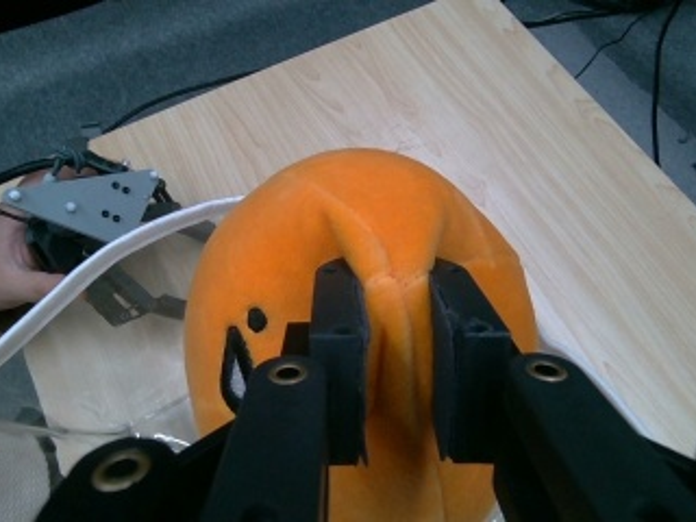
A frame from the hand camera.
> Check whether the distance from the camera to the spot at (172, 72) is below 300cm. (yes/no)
yes
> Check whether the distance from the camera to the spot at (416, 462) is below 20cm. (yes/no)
yes
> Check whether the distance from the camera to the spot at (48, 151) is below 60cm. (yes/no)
no
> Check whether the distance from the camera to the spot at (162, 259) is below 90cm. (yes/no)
yes
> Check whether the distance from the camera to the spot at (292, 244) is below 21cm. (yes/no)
yes
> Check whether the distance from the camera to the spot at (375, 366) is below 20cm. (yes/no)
yes
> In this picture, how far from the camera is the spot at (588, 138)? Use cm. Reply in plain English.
48.6cm, roughly.
